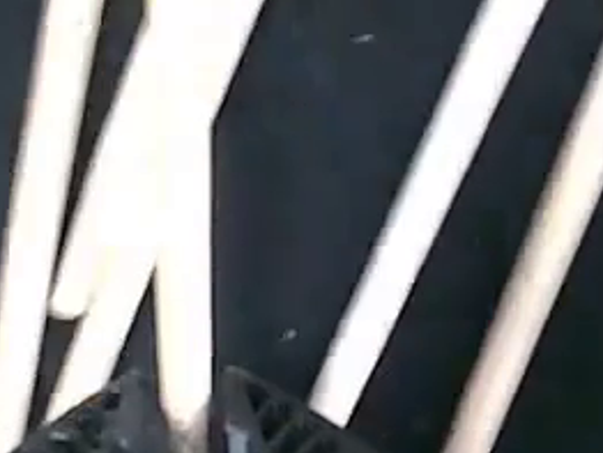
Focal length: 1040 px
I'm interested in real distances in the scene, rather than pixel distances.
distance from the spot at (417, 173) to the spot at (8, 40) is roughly 5.3 cm
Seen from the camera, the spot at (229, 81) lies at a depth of 12.7 cm.
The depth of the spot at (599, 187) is 13.9 cm.
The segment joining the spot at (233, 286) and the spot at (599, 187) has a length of 5.0 cm.
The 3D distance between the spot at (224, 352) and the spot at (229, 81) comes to 3.7 cm.
